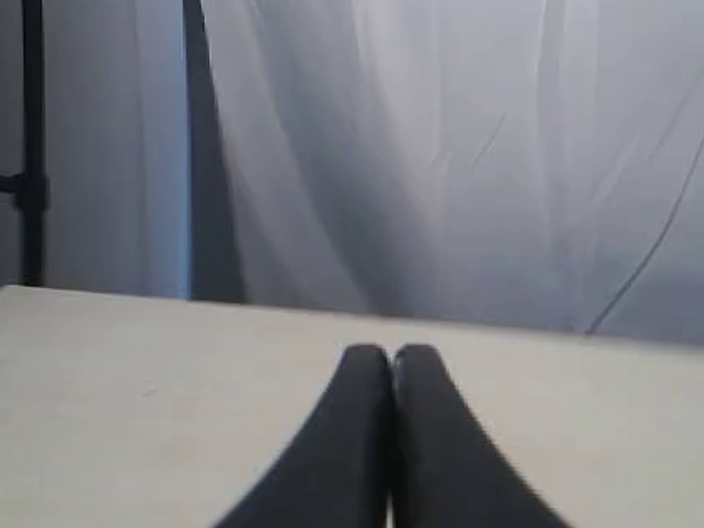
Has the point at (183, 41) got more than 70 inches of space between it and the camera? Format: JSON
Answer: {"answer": false}
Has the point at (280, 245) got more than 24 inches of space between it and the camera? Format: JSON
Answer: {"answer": true}
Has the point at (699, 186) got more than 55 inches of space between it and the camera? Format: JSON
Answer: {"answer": false}
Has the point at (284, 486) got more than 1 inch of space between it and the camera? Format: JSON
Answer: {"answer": true}
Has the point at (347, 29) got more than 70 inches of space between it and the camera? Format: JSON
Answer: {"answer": false}
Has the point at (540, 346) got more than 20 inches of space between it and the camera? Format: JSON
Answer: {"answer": true}
